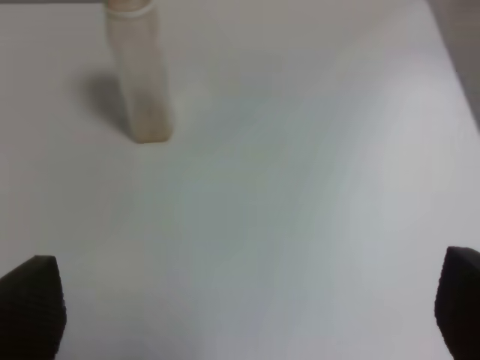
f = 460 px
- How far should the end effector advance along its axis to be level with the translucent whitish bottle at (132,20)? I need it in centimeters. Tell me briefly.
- The approach depth from the fingertips to the translucent whitish bottle at (132,20) is about 29.2cm.
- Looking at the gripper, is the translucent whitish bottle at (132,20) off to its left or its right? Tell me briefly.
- To reach the translucent whitish bottle at (132,20), the hand has to go left.
